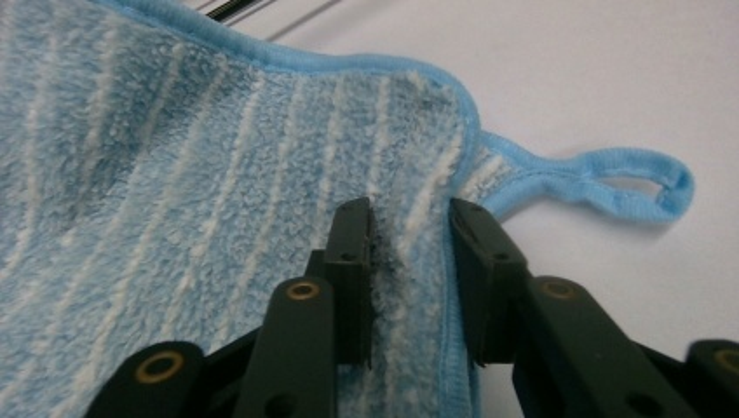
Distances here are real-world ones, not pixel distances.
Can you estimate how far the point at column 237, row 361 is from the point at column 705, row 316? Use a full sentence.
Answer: The straight-line distance between the point at column 705, row 316 and the point at column 237, row 361 is 0.119 m.
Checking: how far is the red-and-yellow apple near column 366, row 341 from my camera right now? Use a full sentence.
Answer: I don't see any red-and-yellow apple in this image.
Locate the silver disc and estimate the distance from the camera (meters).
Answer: This photo doesn't show any silver disc.
